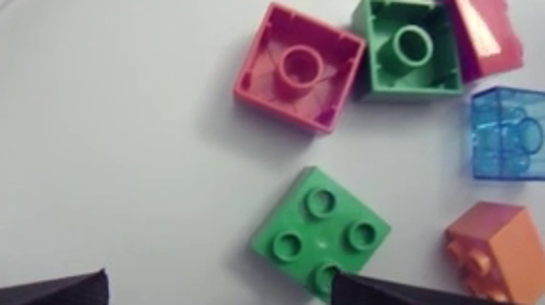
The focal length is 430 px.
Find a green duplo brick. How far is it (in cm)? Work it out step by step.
Position in the image: (321, 233)
Endpoints: (288, 275), (350, 195)
Size in the image = √((350 − 288)² + (275 − 195)²) = 101 px
True size ≈ 3.0 cm
Depth = focal length × true size / size in the image = 430 × 3.0 / 101 = 12.8 cm
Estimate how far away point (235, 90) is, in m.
0.123
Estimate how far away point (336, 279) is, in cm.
10.5
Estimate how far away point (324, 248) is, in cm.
12.6
